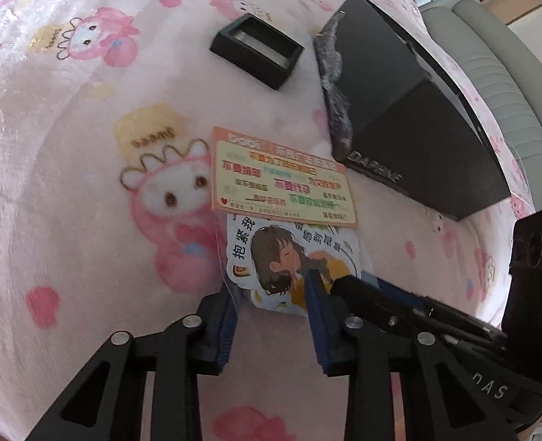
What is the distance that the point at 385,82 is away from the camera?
0.496ft

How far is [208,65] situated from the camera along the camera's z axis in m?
0.147

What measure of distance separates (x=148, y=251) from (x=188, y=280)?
0.073 feet

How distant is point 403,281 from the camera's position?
18.6 cm

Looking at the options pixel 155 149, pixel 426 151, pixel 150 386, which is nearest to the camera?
pixel 150 386

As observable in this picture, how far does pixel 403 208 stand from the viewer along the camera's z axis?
23.1cm

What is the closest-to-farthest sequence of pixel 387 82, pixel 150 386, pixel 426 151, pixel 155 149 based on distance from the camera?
pixel 150 386 → pixel 155 149 → pixel 387 82 → pixel 426 151

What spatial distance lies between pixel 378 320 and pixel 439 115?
155 mm

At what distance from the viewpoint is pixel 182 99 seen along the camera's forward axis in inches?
5.05

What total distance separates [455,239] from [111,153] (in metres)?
0.407

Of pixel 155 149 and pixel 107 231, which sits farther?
pixel 155 149

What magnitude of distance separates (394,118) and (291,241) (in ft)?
0.396

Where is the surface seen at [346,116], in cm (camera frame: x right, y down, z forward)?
(6.6, -9.0, 18.9)

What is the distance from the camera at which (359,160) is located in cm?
20.4

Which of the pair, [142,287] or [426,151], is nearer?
[142,287]

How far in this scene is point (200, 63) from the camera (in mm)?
144

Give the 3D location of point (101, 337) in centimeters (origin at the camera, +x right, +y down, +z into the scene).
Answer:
(-6.9, 4.8, 7.2)

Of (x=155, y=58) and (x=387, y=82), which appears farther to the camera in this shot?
(x=387, y=82)

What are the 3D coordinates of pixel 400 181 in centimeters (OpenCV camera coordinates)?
(13.7, -4.1, 22.9)

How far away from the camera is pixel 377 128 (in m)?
0.166

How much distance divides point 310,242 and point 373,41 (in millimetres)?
195

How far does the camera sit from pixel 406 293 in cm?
14.1

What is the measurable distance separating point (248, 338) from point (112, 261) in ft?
0.239
